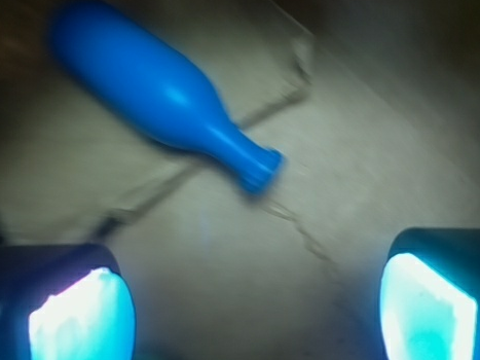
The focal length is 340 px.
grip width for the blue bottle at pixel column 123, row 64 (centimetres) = 3.3
